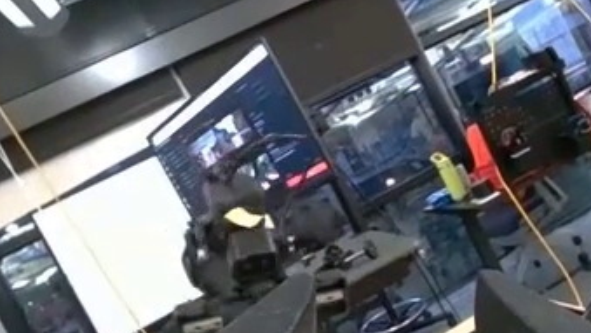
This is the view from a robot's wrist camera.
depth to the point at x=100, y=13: 3.4m
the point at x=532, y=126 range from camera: 2.4m
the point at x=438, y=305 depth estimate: 3.5m
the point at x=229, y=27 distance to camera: 3.5m
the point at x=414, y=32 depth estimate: 3.7m
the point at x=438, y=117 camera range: 3.7m
